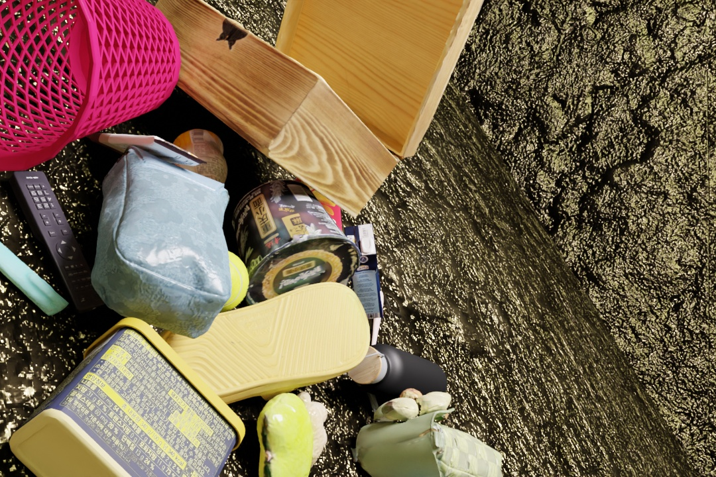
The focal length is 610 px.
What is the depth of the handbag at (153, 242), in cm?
54.7
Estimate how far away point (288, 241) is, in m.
0.65
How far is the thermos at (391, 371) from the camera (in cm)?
75.5
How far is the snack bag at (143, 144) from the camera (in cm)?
60.4
